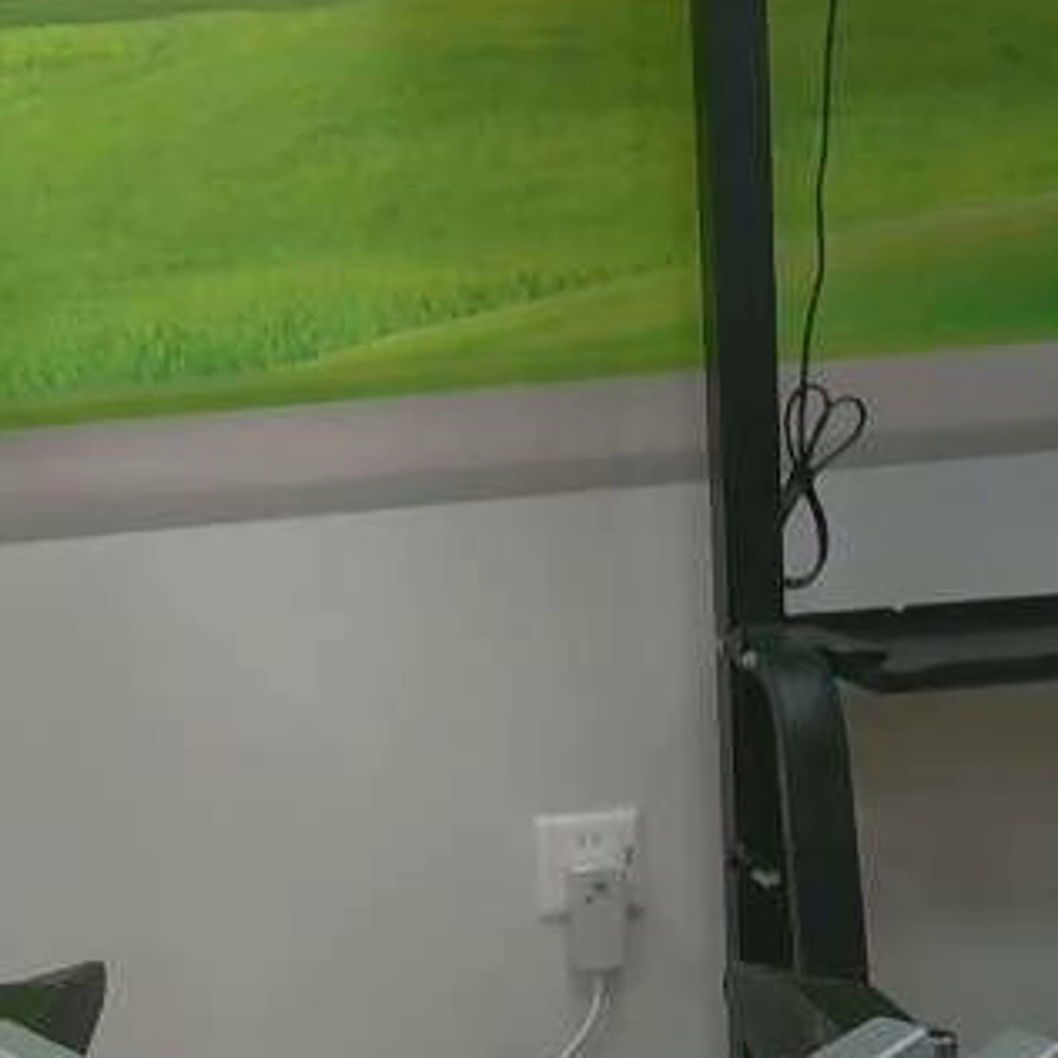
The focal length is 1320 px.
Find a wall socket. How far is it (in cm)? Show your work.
Position in the image: (587, 835)
Opposite edges: (537, 863), (637, 863)
Apparent size = 637 - 537 = 100 px
Actual size: about 8.0 cm
Distance from the camera = focal length * actual size / apparent size = 1320 * 8.0 / 100 = 105.6 cm
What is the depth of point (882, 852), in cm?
107.5
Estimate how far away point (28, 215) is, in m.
0.973
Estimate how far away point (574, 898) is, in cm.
104.7
